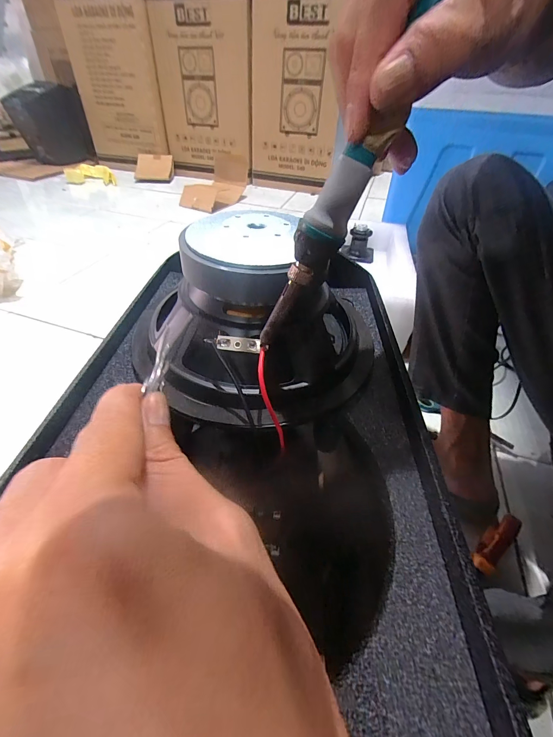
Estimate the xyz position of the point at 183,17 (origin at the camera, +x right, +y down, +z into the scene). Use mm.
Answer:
(-443, -1677, 1391)

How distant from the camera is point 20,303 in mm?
837

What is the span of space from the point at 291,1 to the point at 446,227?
1740 mm

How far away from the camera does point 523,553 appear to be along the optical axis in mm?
492

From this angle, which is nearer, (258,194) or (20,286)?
(20,286)

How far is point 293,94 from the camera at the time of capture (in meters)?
1.481

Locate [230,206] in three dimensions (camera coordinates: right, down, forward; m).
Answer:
(-0.228, -0.812, 1.520)

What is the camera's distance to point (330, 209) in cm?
14.8

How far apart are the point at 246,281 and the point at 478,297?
34.7cm

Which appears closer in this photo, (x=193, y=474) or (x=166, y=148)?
(x=193, y=474)

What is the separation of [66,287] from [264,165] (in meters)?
1.298

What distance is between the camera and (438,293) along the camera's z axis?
440mm

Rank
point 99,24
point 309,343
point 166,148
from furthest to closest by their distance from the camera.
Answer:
point 166,148 > point 99,24 > point 309,343

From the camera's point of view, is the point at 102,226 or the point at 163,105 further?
the point at 163,105

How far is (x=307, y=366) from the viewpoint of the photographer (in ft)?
0.724

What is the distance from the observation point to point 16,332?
0.760 meters

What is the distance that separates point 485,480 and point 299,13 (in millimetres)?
1982

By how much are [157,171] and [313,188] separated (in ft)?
2.934

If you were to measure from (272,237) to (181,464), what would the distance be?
0.167m

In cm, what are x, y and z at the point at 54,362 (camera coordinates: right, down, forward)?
(-51.2, -1.7, 71.0)

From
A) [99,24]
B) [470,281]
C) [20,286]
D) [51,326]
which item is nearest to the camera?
[470,281]

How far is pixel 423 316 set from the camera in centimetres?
46.5

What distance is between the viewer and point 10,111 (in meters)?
1.632
